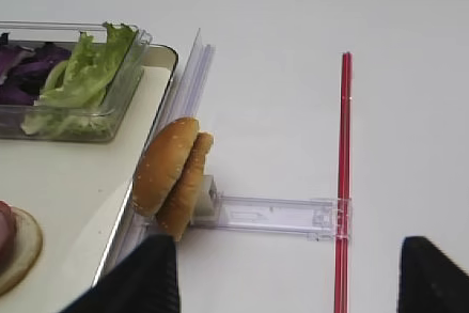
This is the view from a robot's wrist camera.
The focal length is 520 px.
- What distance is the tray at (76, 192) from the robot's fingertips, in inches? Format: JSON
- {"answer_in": 15.8}
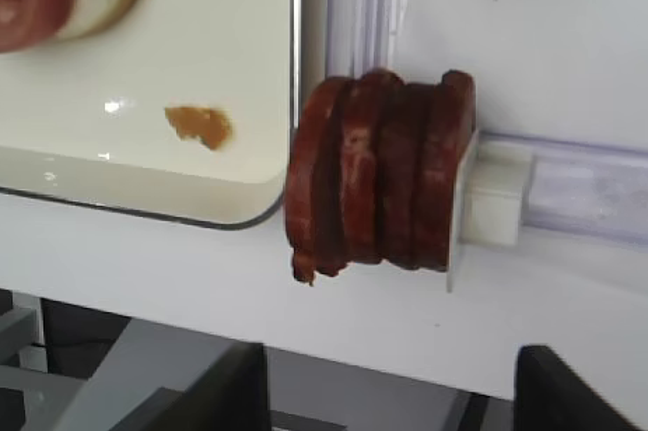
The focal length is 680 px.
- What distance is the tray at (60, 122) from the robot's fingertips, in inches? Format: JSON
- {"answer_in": 8.5}
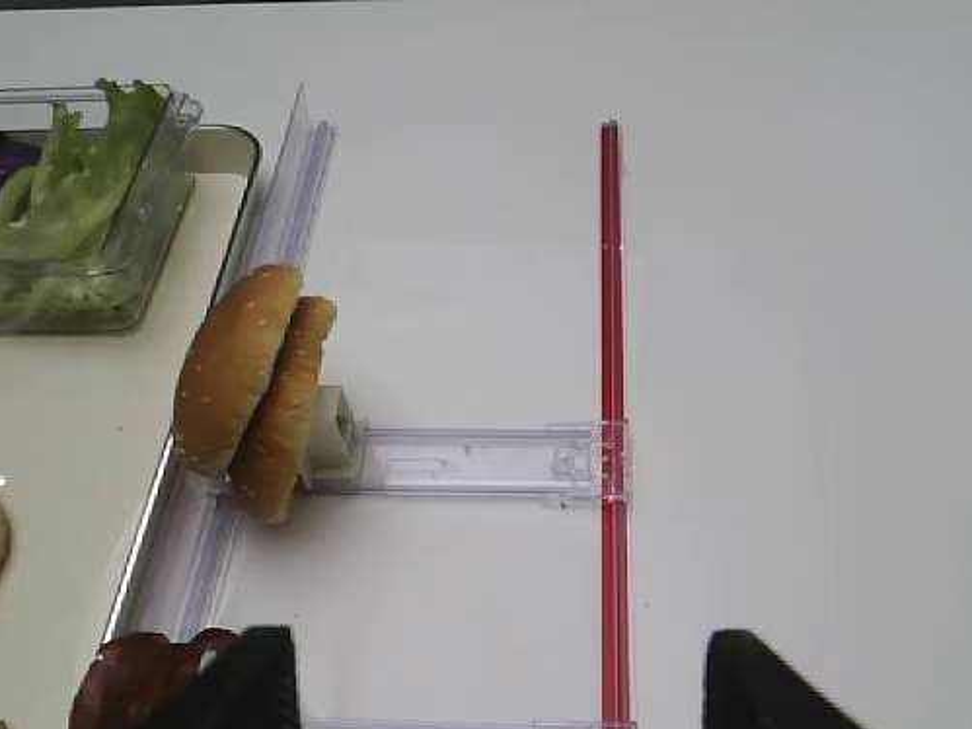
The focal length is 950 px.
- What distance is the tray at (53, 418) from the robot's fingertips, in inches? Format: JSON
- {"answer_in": 14.8}
